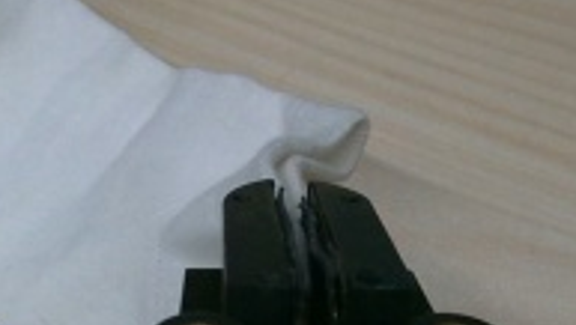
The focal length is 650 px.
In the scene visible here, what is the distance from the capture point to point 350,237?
0.087m

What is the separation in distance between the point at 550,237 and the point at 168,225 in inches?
3.61

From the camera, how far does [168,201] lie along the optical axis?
157mm

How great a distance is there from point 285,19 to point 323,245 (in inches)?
5.19

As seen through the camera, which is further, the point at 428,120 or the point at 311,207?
the point at 428,120

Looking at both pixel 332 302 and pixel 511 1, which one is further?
pixel 511 1

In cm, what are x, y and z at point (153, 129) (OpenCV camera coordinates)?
(-3.6, -0.9, 17.2)

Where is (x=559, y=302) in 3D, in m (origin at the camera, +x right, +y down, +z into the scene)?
(0.062, 0.032, 0.152)

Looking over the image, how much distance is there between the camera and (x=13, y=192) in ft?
0.565

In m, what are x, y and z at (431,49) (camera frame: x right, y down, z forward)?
(0.042, -0.033, 0.196)

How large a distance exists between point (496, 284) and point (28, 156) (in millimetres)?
127

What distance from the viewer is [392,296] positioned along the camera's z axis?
7.5cm

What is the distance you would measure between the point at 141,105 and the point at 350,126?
0.223 ft

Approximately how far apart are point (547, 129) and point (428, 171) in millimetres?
34

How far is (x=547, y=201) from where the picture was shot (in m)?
0.166

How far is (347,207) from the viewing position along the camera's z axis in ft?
0.314

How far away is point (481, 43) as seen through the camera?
195mm

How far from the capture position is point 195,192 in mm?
155

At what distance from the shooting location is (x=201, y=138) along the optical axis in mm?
163

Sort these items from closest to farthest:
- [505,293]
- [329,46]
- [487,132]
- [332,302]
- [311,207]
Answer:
[332,302], [311,207], [505,293], [487,132], [329,46]

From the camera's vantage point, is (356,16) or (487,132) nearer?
(487,132)

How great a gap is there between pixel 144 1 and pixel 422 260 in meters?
0.128

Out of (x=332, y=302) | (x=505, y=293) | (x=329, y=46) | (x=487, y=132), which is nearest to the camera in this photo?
(x=332, y=302)
